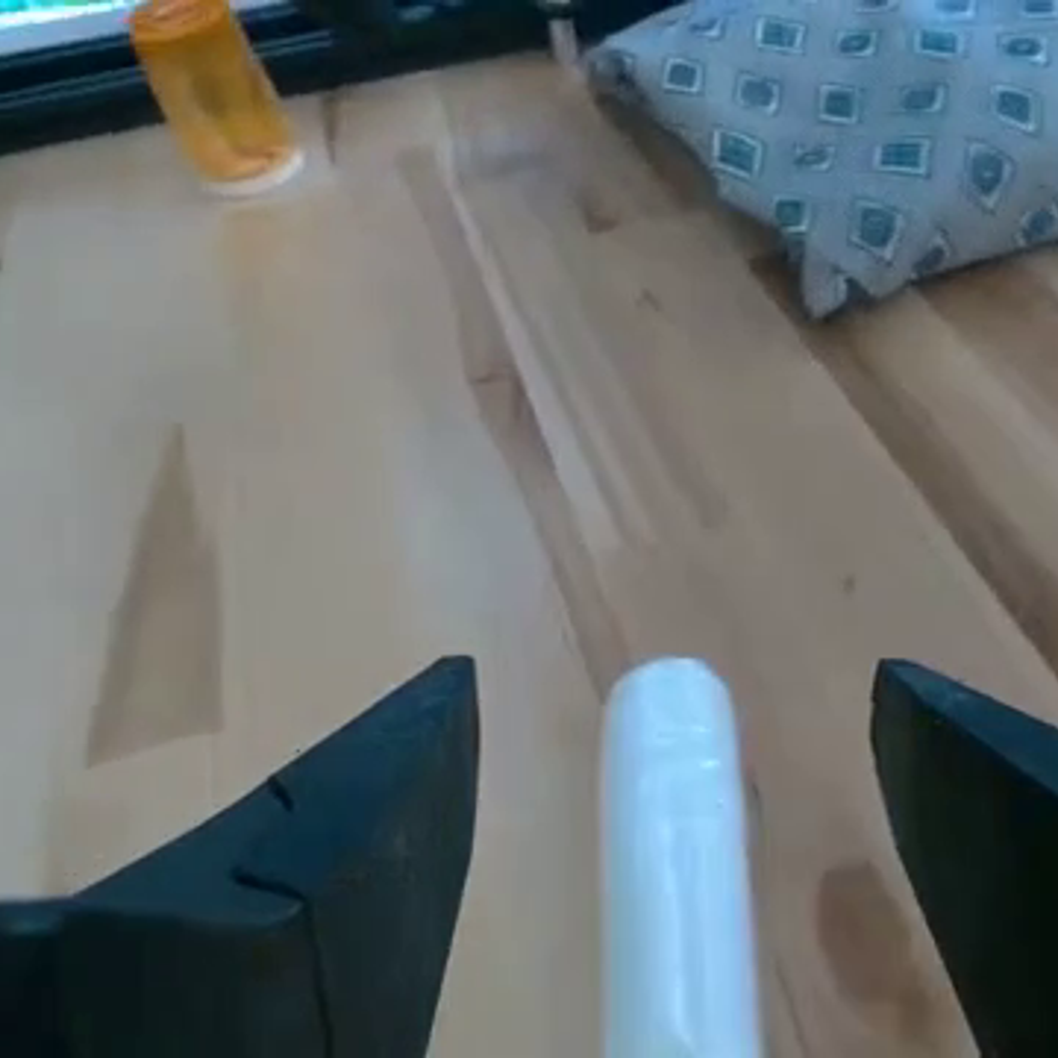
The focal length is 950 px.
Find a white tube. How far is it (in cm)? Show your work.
Pixel: (677, 886)
Edges: (604, 859), (745, 857)
Size in pixels = sqrt((745 - 604)**2 + (859 - 857)**2) = 141 px
True size ~ 2.5 cm
Depth = focal length * true size / size in pixels = 950 * 2.5 / 141 = 16.8 cm
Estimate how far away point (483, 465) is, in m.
0.271
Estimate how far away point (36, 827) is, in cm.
20.4
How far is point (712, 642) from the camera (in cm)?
22.3
